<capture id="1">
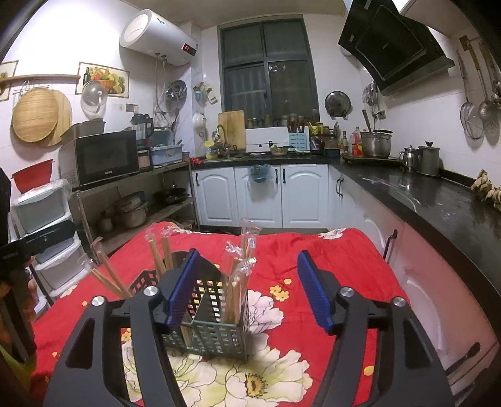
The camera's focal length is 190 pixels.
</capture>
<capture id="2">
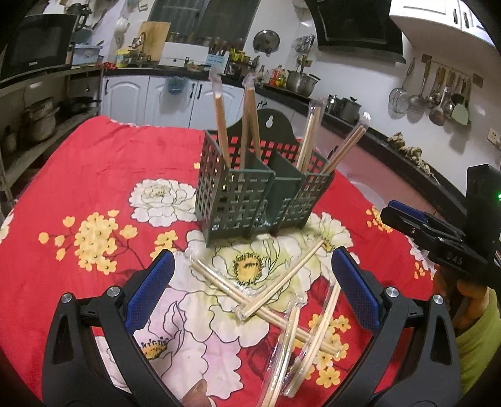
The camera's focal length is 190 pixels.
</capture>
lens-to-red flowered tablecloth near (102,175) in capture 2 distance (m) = 0.266
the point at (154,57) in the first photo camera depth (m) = 1.443
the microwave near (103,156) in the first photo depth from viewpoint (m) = 0.809
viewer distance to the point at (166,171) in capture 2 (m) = 0.330
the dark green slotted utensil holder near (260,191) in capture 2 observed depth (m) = 0.222
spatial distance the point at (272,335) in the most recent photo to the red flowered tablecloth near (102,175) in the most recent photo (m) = 0.351
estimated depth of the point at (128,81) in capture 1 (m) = 1.230
